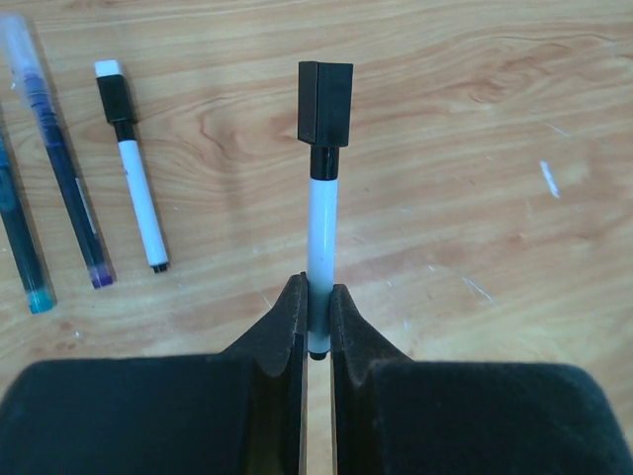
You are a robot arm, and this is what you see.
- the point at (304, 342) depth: 0.087 m
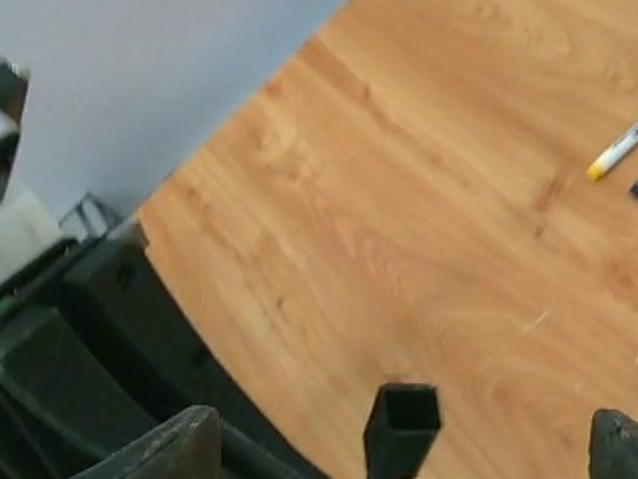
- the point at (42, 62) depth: 0.724 m
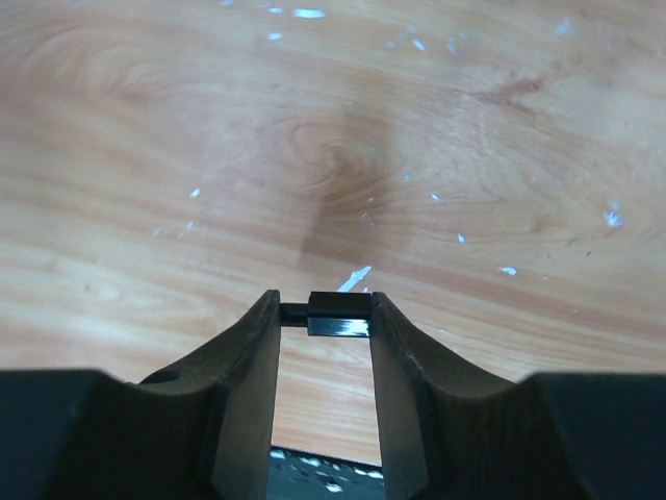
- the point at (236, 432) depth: 0.058 m
